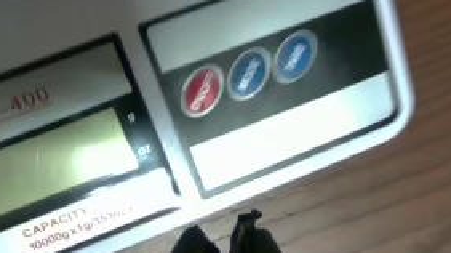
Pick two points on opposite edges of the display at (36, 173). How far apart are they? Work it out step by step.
Physical size: about 1.7 cm
Opposite edges: (24, 140), (45, 197)
Apparent size = sqrt((45 - 24)^2 + (197 - 140)^2) = 61 px
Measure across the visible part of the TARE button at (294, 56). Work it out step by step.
Physical size: about 1.6 cm
Opposite edges: (275, 76), (315, 37)
Apparent size = sqrt((315 - 275)^2 + (76 - 37)^2) = 56 px
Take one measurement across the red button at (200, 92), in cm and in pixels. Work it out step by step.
Physical size: about 1.5 cm
Opposite edges: (196, 118), (206, 66)
Apparent size = sqrt((206 - 196)^2 + (118 - 66)^2) = 53 px
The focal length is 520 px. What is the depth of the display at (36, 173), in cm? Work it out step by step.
Depth = focal length * physical size / apparent size = 520 * 1.7 / 61 = 14.5 cm
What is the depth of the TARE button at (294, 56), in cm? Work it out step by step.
Depth = focal length * physical size / apparent size = 520 * 1.6 / 56 = 14.9 cm
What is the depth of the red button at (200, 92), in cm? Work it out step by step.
Depth = focal length * physical size / apparent size = 520 * 1.5 / 53 = 14.7 cm
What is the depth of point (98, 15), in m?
0.138
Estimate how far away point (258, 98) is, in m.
0.153
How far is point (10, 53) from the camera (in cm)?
13.5
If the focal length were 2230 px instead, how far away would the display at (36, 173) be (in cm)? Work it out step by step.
Depth = focal length * physical size / apparent size = 2230 * 1.7 / 61 = 62.1 cm
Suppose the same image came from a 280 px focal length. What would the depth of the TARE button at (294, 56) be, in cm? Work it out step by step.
Depth = focal length * physical size / apparent size = 280 * 1.6 / 56 = 8.0 cm
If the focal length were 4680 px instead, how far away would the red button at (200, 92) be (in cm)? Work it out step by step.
Depth = focal length * physical size / apparent size = 4680 * 1.5 / 53 = 132.5 cm
